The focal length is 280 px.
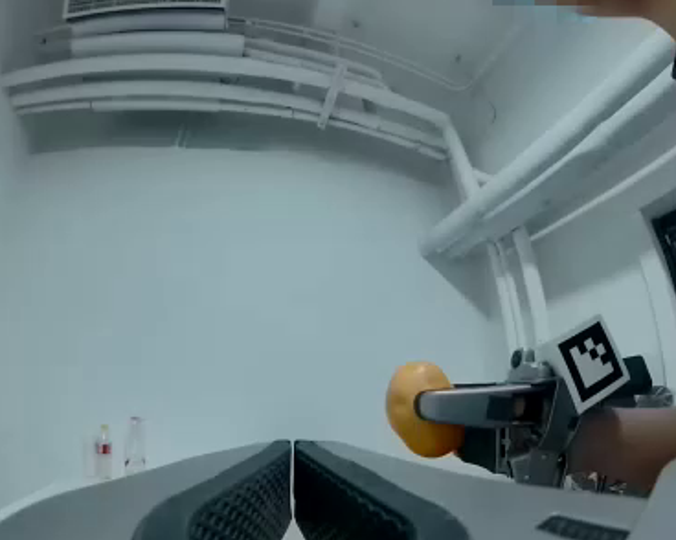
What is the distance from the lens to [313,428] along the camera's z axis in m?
1.239

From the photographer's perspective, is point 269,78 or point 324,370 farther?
point 269,78

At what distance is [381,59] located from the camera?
5.915ft

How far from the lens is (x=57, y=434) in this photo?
2.480ft

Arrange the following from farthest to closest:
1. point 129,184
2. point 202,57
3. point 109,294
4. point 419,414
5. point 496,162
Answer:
point 496,162
point 129,184
point 202,57
point 109,294
point 419,414

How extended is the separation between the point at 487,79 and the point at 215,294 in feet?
8.002

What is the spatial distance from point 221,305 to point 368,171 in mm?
1518

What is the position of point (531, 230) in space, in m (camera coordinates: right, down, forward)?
(1.258, -0.278, 1.681)

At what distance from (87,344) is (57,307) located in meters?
0.289

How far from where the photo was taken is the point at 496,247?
5.937 feet

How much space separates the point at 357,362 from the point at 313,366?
0.255 meters

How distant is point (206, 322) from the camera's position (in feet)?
4.169

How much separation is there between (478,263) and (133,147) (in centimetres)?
272.8

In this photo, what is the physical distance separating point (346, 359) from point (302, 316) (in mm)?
334

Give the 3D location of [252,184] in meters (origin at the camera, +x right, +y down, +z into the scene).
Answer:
(-0.543, -0.571, 1.737)

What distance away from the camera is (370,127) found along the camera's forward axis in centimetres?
190.8

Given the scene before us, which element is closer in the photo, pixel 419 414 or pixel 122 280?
pixel 419 414

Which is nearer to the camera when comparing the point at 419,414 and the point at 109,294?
the point at 419,414

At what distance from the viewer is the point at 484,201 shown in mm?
1504

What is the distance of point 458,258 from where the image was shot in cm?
210.5

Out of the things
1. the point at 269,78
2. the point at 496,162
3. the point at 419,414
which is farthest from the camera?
the point at 496,162

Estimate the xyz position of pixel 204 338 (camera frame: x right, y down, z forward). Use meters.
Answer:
(-0.655, 0.336, 1.234)

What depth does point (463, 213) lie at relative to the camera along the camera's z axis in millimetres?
1631
